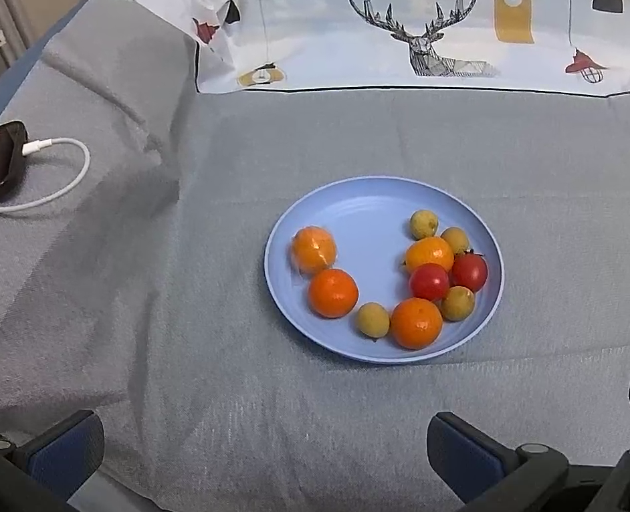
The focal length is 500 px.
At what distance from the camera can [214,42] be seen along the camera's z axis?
2.095 ft

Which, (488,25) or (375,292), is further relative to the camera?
(488,25)

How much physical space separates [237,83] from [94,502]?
54.5 centimetres

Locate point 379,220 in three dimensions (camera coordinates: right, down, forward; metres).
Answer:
(0.059, -0.033, 0.449)

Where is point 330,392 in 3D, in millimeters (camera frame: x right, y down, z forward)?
(12, 98, 348)

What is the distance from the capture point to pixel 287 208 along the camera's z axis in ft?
1.56

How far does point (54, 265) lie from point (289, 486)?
0.21m

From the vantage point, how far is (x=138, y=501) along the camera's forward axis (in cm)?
27.5

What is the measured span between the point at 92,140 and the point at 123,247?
0.301ft

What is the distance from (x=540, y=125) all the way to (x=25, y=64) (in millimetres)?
577

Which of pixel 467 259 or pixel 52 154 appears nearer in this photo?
pixel 52 154

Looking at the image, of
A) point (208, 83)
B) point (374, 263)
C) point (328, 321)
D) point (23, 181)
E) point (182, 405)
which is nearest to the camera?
point (23, 181)

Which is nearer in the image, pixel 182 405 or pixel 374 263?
pixel 182 405

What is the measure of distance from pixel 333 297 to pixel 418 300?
6.4 centimetres

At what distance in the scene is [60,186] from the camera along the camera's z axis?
30.5cm

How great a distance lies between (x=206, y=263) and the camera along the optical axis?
0.44m

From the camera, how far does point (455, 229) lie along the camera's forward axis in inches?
16.29

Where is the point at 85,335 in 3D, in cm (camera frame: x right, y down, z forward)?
(-15.1, 5.1, 30.1)

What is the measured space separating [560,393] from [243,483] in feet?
0.79

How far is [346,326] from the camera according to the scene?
0.38m

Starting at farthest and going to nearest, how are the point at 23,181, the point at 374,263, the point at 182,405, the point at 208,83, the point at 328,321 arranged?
the point at 208,83 → the point at 374,263 → the point at 328,321 → the point at 182,405 → the point at 23,181

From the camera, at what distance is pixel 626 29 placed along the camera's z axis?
624 millimetres

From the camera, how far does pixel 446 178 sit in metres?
0.50
